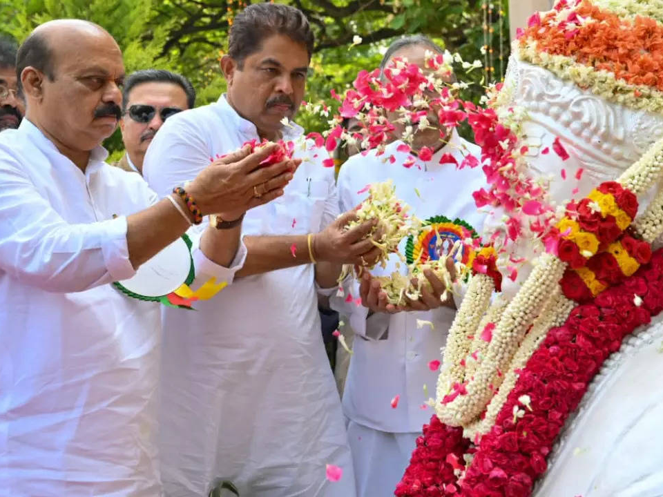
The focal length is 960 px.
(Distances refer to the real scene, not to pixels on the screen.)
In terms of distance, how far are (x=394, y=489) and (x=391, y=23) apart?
5.86m

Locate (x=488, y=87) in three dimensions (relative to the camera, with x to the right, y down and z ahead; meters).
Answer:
(0.44, -0.45, 2.65)

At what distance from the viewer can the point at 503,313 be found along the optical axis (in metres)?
2.57

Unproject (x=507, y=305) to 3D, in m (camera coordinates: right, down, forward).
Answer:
(0.49, 0.16, 2.64)

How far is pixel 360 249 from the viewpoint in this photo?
12.8 feet

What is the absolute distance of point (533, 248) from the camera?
8.34 ft

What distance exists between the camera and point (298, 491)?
4331mm

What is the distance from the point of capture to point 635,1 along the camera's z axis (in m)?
2.57

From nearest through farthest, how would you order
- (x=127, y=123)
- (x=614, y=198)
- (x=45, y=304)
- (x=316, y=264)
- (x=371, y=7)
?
(x=614, y=198)
(x=45, y=304)
(x=316, y=264)
(x=127, y=123)
(x=371, y=7)

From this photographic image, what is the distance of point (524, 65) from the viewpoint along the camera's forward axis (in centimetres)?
255

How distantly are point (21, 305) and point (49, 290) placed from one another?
0.53ft

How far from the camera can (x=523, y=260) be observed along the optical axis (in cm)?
253

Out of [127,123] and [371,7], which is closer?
[127,123]

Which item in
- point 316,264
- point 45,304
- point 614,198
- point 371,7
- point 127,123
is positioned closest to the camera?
point 614,198

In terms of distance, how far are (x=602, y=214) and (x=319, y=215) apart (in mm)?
2400

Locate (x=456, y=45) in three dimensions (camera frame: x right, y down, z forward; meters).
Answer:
(1.32, -2.13, 10.02)

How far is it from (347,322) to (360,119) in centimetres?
248

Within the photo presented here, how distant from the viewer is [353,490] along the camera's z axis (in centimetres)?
439

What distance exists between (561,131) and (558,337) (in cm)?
53

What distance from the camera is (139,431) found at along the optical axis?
3.42m

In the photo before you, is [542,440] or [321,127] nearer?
[542,440]

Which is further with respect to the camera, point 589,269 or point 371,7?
point 371,7

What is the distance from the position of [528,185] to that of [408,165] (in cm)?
65
